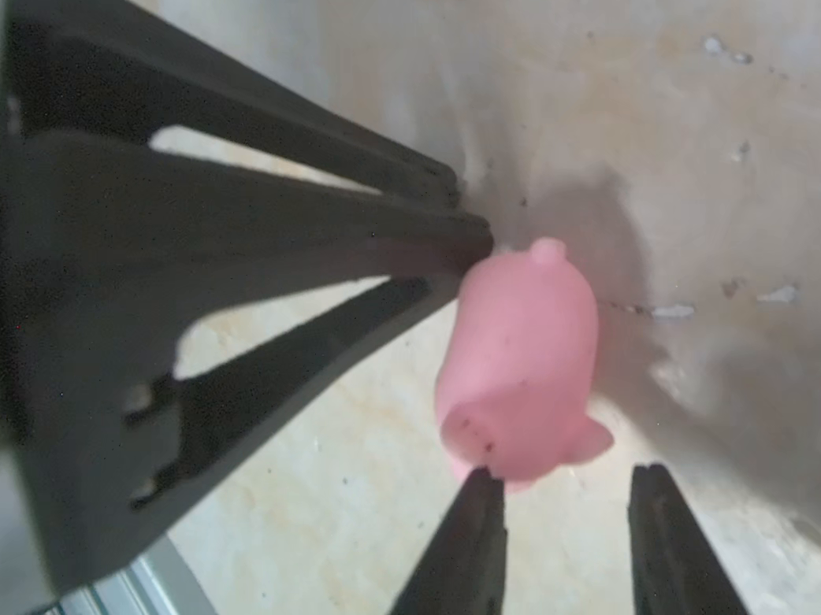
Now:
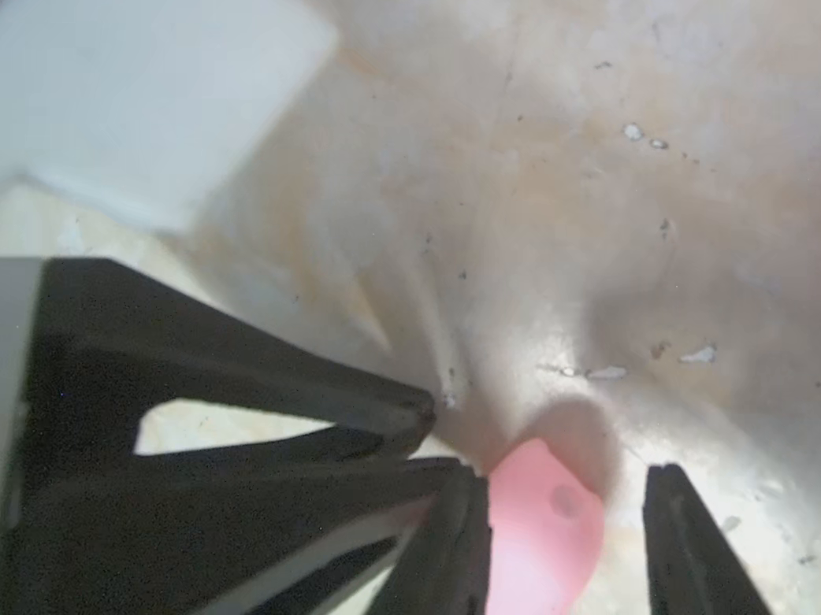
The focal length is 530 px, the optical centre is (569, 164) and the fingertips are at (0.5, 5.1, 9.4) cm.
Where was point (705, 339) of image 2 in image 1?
[786, 277]
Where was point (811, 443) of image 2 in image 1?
out of view
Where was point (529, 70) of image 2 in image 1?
out of view
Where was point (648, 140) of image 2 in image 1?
[729, 54]
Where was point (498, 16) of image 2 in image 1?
out of view
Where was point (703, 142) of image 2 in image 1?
[793, 53]
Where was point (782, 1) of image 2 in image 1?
out of view
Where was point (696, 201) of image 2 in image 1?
[782, 120]
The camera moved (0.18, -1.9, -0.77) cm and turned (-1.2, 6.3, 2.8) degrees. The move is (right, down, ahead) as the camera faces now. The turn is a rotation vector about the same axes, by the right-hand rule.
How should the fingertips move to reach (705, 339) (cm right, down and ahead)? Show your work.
Match in image 1: (786, 277)
Lens distortion: small
Corrected for the turn = (786, 277) rotated by (1.2, -6.3, -2.8) degrees = (725, 253)
Disparity in y = 253 - 339 = -86 px
Pixels from centre = 253 - 164 = 89 px
Depth = (focal length × move down - pixels from centre × move ahead) / disparity = (530 × (-1.9) - 89 × (-0.77)) / (-86) = (-1007 - (-68.53)) / (-86) = -938.47 / (-86) = 10.9 cm
Right of the camera ≈ 2.8 cm
Down from the camera ≈ 3.4 cm
Offset = (right, down, depth) - fingertips = (2.8, 3.4, 10.9) - (0.5, 5.1, 9.4) = (2.3, -1.7, 1.5) cm
Would the fingertips close on that exact spot? no
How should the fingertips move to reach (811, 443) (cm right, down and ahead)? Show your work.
Match in image 1: out of view, so can't triangulate
Estimated depth ≈ 11.0 cm
Right of the camera ≈ 5.0 cm
Down from the camera ≈ 5.4 cm
Offset = (right, down, depth) - fingertips = (5.0, 5.4, 11.0) - (0.5, 5.1, 9.4) = (4.5, 0.3, 1.6) cm
Would the fingertips close on that exact spot? maybe
